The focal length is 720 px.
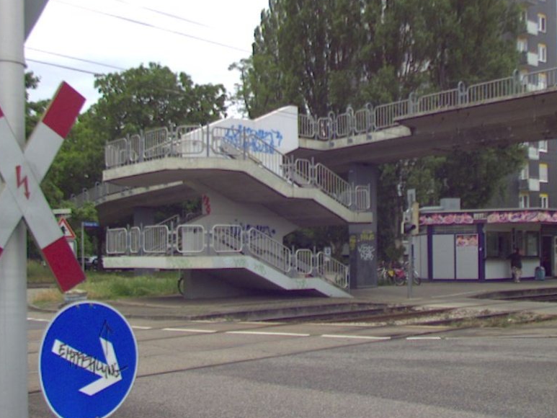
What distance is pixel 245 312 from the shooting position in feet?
56.5

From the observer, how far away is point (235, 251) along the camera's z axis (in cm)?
2150

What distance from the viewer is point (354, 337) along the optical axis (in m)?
11.8

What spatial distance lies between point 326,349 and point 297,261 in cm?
1310

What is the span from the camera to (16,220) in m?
39.5

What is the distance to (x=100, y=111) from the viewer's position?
52347mm

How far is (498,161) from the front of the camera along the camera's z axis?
183 ft

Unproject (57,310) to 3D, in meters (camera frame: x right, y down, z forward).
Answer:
(-5.28, 2.38, 17.06)

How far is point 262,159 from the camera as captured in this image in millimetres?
25870

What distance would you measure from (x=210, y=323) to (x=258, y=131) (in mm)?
9442

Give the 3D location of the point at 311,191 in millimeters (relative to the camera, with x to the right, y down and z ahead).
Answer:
(1089, -548, 23597)

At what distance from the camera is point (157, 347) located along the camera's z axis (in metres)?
10.7

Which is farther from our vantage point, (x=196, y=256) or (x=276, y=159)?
(x=276, y=159)

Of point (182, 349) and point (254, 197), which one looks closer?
point (182, 349)

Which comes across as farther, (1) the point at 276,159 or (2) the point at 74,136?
(2) the point at 74,136

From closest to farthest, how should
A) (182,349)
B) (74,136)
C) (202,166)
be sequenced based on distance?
(182,349) < (202,166) < (74,136)

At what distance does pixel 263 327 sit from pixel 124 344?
11.2 feet

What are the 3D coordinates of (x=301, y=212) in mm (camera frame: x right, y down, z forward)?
(846, 136, 25873)

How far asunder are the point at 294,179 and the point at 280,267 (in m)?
5.16

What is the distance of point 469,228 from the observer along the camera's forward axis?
3217 centimetres

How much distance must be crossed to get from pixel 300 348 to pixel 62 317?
24.2 feet

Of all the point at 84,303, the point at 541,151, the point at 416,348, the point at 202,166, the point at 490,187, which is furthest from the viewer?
the point at 541,151

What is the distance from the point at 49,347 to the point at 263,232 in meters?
15.4
